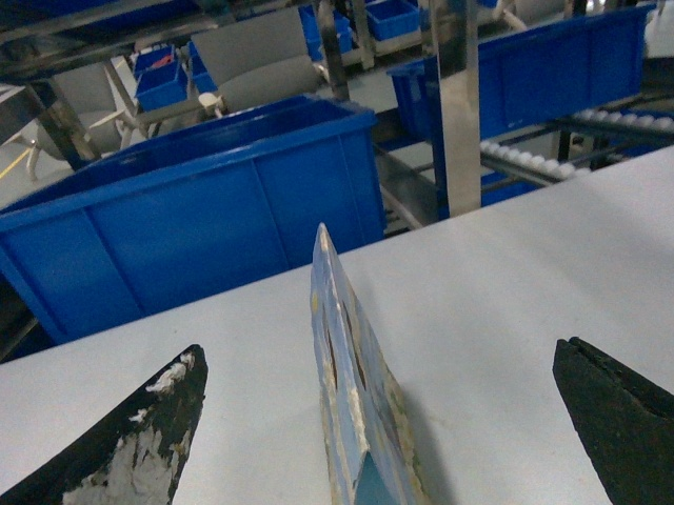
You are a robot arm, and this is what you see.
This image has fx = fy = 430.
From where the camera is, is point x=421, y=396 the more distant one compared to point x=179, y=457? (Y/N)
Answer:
Y
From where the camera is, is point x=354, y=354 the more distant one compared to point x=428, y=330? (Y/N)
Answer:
N
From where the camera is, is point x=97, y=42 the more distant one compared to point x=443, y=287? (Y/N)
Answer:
Y
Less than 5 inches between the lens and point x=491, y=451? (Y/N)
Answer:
N
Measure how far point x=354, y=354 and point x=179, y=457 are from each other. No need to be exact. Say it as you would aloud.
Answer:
three inches
